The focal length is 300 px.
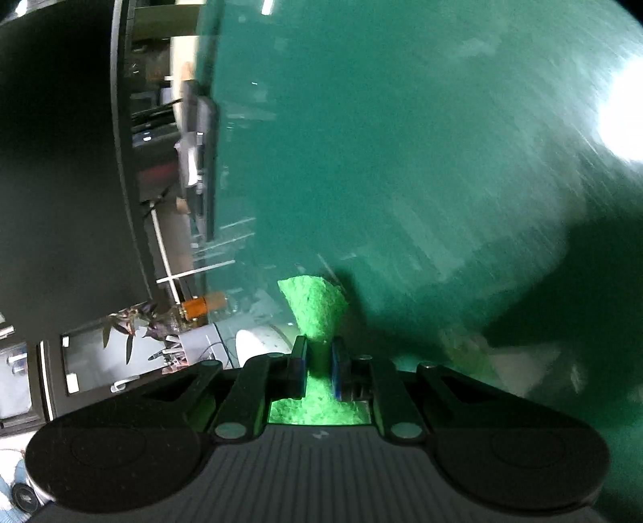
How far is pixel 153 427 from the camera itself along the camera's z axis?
0.052m

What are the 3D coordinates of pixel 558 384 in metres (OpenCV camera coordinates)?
(0.092, 0.043, 0.081)

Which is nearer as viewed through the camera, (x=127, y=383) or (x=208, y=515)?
(x=208, y=515)

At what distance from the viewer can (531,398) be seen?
0.092 m

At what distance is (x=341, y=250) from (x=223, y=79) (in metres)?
0.262

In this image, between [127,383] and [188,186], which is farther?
[127,383]

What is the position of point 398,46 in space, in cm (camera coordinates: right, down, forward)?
(3.6, -10.1, 10.2)

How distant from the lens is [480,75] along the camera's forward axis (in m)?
0.079

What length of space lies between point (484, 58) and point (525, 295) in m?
0.089

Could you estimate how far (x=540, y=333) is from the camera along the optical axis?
0.284 ft

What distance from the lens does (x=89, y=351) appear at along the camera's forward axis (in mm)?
1165

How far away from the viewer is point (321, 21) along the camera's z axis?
13.3 centimetres

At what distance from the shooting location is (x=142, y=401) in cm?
6.0

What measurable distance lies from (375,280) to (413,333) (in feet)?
0.117

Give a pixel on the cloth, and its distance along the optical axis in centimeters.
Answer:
(317,305), 15.5 centimeters

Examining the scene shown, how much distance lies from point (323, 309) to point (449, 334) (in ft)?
0.211

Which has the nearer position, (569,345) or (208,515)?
(208,515)

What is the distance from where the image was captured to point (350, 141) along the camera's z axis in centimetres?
14.9
